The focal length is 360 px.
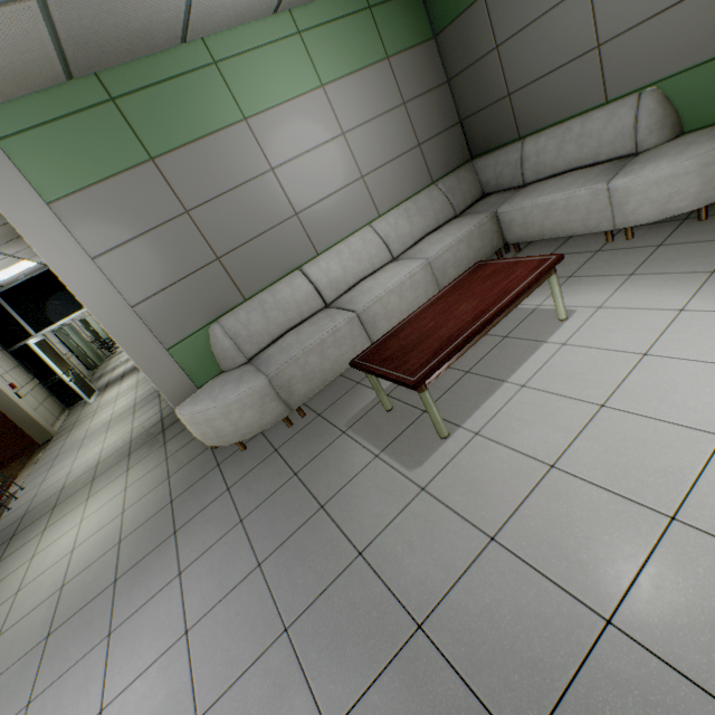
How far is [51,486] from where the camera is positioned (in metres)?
5.25

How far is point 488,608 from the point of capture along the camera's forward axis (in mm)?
1464

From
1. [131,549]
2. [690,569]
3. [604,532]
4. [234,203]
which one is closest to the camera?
[690,569]

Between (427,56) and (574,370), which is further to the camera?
(427,56)

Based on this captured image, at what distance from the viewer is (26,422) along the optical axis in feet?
25.4

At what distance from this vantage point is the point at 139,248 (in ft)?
10.9

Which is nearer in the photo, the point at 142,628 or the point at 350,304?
the point at 142,628

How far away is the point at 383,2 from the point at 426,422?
4.80m

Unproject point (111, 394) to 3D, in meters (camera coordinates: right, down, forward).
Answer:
(-6.19, 0.94, 8.98)

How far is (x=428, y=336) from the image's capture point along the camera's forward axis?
98.6 inches

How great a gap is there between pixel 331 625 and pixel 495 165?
17.0ft

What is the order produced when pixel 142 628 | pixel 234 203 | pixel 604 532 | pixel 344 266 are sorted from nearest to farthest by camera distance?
1. pixel 604 532
2. pixel 142 628
3. pixel 234 203
4. pixel 344 266

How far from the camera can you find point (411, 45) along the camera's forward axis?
437cm

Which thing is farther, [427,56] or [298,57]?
[427,56]

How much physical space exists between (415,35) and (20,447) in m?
10.5

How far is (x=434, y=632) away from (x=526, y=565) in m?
0.48

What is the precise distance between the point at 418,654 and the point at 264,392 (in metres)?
2.25

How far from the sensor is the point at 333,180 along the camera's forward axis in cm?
414

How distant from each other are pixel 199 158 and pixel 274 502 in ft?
10.6

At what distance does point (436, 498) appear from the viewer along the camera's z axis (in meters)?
2.02

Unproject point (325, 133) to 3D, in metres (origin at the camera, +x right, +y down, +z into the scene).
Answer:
(-0.36, -2.51, 4.01)

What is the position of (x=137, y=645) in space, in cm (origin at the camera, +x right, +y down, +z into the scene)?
(-131, 172, 213)

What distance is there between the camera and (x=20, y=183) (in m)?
2.83
